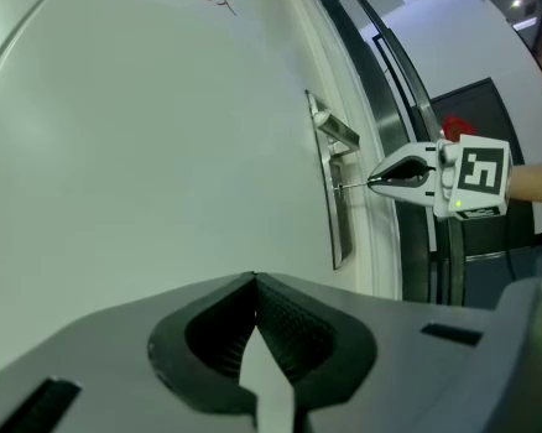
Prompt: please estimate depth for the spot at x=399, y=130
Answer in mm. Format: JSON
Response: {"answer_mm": 527}

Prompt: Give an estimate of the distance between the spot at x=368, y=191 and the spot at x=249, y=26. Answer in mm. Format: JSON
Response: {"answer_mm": 402}

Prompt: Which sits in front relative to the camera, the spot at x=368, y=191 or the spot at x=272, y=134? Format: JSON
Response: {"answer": "spot at x=272, y=134"}

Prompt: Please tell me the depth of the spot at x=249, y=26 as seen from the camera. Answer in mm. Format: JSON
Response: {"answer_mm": 227}

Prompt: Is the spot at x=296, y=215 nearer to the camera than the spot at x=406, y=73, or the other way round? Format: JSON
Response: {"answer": "spot at x=296, y=215"}

